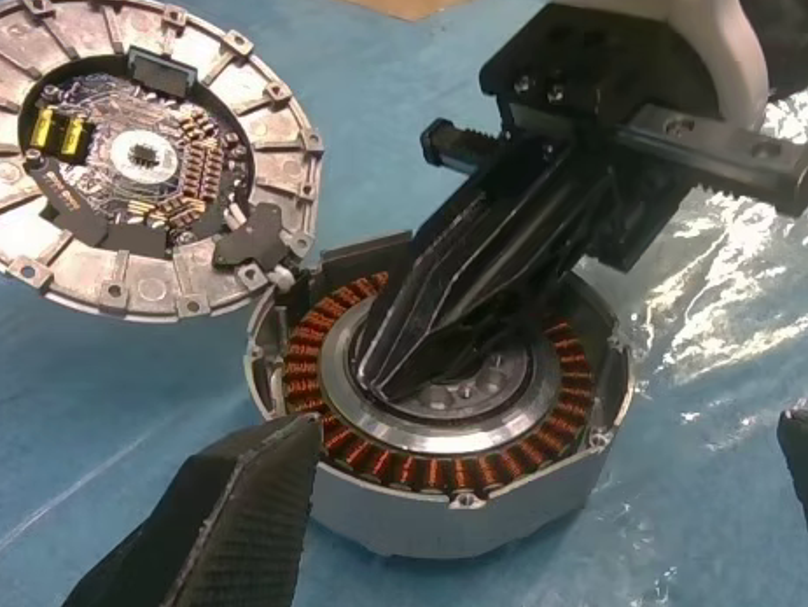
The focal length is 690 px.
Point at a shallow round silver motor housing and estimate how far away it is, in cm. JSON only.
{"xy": [455, 473], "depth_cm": 14.8}
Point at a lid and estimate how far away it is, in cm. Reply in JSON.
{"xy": [109, 142], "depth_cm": 16.9}
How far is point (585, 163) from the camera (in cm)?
15.8
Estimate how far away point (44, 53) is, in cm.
16.3
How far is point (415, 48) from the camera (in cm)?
37.3
